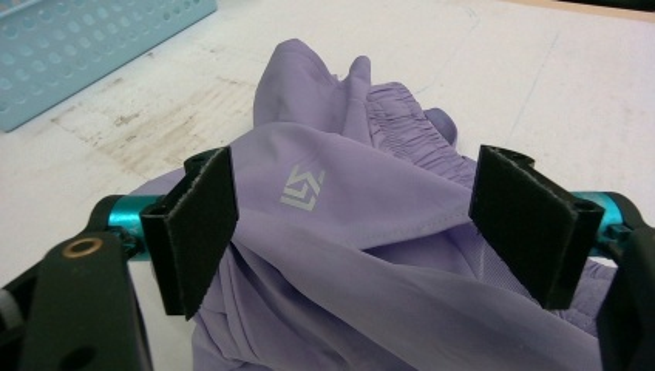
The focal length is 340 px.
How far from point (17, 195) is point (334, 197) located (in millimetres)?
258

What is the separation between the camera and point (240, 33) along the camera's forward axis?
1.246 ft

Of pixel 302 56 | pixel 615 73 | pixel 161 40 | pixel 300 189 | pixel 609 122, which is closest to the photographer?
pixel 300 189

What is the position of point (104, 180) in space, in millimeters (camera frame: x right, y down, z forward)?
(-168, -4, 252)

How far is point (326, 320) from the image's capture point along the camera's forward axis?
0.426ft

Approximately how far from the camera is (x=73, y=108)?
1.054 feet

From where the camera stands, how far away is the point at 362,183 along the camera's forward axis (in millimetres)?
151

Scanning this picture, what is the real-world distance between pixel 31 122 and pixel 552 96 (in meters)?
0.454

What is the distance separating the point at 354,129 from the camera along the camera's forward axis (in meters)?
0.176

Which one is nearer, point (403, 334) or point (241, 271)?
point (403, 334)

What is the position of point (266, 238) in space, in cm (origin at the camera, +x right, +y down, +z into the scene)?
(-2.2, 2.0, 12.3)

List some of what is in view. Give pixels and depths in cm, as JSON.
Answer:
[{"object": "small pale logo", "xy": [302, 187], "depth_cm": 15.9}]

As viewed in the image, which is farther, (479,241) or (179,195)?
(479,241)

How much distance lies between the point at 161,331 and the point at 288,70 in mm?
158

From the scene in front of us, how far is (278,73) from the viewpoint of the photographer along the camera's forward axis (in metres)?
0.198

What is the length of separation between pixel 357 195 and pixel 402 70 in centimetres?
18.7

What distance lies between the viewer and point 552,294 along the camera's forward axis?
0.074 metres

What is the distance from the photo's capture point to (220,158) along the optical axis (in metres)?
0.095
